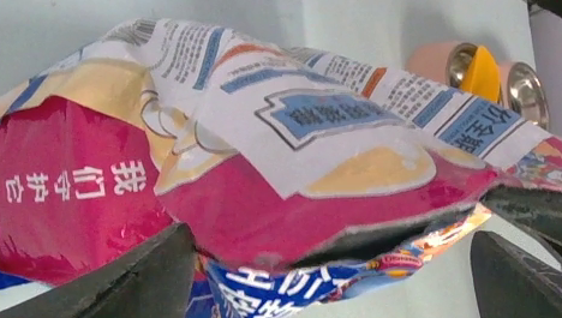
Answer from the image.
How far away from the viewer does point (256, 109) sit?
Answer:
7.9 inches
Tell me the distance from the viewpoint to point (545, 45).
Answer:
37.5 inches
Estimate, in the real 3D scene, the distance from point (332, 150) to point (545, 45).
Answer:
37.2 inches
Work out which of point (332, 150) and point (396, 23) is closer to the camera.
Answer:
Point (332, 150)
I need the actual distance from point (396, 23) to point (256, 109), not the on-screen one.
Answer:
19.6 inches
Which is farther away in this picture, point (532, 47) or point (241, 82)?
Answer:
Point (532, 47)
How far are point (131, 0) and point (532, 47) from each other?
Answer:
32.4 inches
